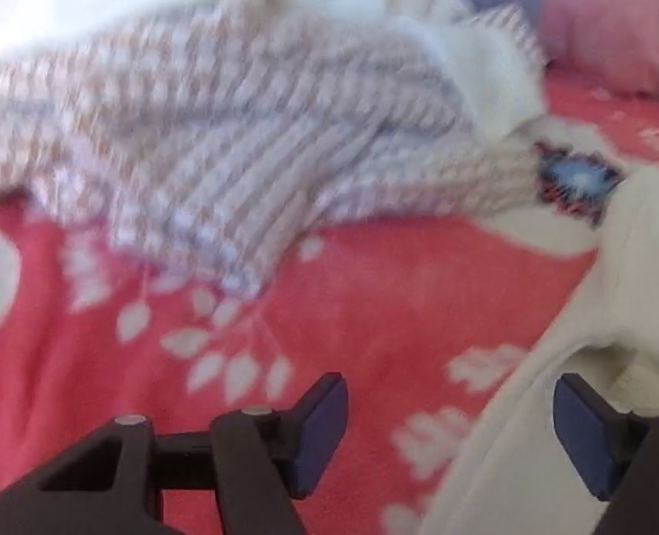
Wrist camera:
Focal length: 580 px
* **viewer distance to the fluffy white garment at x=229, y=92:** 25.7 cm
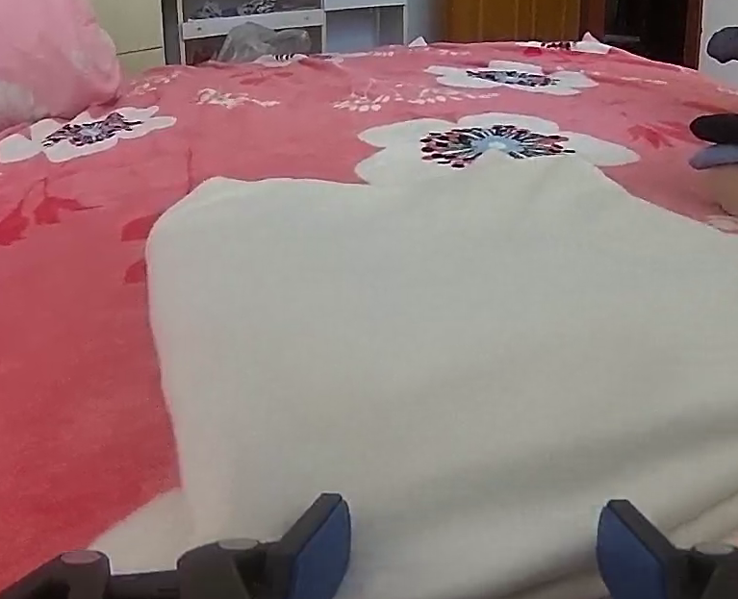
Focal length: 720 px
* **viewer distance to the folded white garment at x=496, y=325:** 20.5 cm
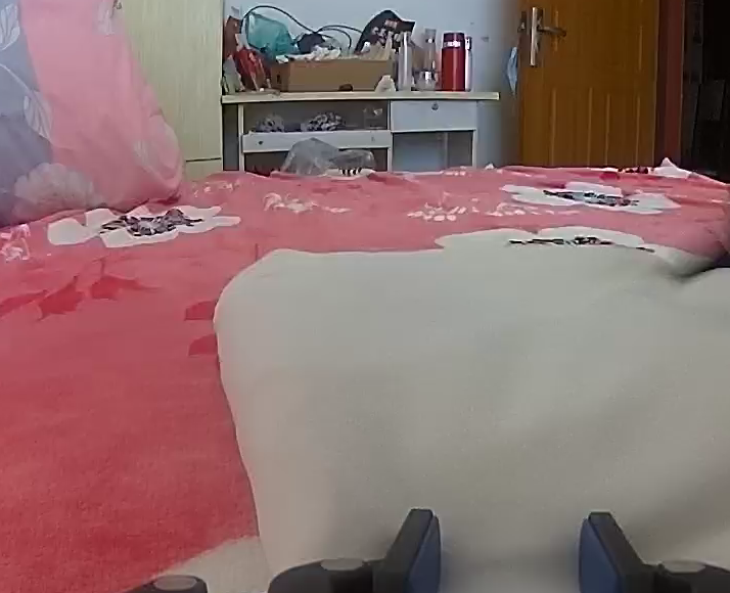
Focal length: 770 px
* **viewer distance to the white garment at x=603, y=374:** 17.7 cm
